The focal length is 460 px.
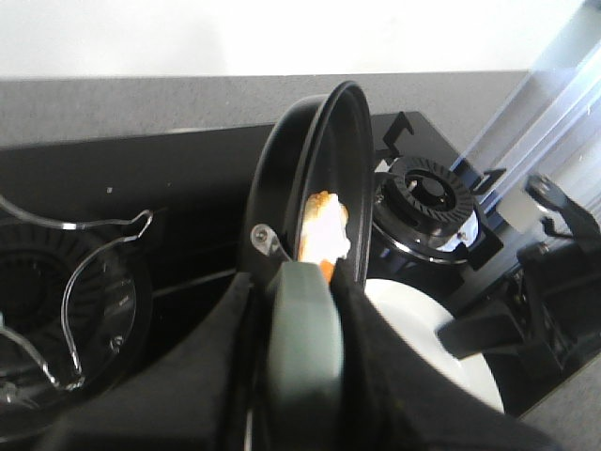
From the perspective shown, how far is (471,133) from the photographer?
2.549 ft

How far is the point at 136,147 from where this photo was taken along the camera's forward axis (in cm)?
51.3

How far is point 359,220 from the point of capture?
29.7 centimetres

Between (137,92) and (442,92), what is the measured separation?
0.543 meters

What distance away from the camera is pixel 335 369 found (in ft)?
0.286

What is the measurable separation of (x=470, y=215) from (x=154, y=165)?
1.217 ft

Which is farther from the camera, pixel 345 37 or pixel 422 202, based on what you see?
pixel 345 37

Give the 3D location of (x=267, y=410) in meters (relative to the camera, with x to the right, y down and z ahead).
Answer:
(-0.006, 0.039, 0.087)

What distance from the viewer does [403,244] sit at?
0.517 m

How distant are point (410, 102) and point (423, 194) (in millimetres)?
281

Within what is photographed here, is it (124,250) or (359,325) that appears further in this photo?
(124,250)

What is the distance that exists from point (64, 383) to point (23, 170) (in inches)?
8.87

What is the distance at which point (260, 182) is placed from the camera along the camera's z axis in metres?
0.176

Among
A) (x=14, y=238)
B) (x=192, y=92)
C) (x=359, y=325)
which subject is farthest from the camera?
(x=192, y=92)

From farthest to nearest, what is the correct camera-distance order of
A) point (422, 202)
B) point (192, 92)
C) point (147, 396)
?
point (192, 92) → point (422, 202) → point (147, 396)

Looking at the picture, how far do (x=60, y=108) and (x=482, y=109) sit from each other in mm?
691

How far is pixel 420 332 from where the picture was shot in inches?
15.44

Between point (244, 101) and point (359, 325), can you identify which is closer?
point (359, 325)

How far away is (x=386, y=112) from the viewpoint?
737 mm

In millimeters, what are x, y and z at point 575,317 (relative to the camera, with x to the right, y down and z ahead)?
(177, 73, 300)

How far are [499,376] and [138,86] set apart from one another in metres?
0.514

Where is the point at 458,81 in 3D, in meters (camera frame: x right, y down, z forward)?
(0.309, -0.242, 0.909)

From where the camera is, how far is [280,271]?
114 mm
